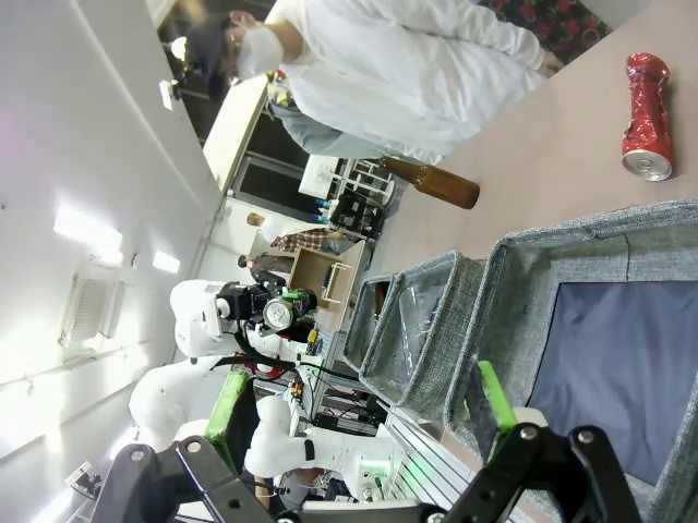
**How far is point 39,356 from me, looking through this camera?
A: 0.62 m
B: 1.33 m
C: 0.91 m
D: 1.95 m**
D

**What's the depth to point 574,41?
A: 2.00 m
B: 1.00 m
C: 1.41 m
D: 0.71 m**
B

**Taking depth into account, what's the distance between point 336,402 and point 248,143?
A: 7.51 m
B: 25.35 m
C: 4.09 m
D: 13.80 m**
C

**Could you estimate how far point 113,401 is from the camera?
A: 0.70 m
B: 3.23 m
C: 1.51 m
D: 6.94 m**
B

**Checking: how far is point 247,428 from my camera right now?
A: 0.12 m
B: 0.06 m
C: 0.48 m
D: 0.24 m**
A

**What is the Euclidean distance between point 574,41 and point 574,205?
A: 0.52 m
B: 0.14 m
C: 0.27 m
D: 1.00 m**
D

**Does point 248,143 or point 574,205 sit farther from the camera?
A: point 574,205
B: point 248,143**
B

